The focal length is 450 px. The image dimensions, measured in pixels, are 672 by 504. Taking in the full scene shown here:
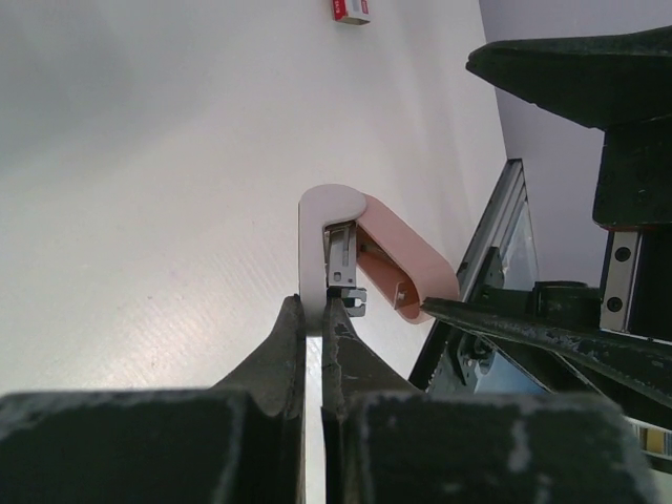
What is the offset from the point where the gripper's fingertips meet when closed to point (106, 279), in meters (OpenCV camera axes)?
(-0.096, -0.006, 0.050)

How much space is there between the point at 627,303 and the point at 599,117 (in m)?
0.071

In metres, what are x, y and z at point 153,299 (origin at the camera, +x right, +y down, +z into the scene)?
(-0.089, 0.023, 0.219)

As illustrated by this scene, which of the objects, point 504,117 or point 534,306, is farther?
point 504,117

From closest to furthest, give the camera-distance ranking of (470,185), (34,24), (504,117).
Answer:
(34,24) < (470,185) < (504,117)

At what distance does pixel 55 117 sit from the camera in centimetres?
18.1

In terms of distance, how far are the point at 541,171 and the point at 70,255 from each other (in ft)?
2.484

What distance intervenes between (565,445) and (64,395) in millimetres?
37

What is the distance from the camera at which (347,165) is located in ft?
1.161

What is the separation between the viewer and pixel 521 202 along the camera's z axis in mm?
781

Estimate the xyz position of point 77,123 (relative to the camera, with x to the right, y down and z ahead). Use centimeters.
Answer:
(-11.0, -5.4, 18.8)

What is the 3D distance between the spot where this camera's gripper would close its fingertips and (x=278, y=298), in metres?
0.147

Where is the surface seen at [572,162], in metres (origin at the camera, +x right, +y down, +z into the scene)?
(0.382, -0.145, 0.740)

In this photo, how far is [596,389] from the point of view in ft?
0.503

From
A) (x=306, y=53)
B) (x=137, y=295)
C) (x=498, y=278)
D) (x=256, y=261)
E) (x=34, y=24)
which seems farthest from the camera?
(x=498, y=278)

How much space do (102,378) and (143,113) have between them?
0.124m

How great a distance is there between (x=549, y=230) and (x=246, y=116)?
722 mm

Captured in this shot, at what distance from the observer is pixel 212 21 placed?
0.246m

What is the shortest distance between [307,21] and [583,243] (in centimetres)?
70.2

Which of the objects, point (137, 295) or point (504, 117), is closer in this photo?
point (137, 295)

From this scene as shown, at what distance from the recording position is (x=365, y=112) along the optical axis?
375 millimetres

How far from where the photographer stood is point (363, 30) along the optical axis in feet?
1.216

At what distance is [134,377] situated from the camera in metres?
0.211

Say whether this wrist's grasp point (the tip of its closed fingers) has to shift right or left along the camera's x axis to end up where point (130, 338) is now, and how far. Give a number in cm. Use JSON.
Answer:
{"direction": "left", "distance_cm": 9.0}

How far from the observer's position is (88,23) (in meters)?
0.191

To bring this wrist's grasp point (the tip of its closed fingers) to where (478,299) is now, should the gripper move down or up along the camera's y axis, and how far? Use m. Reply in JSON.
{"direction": "down", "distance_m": 0.042}
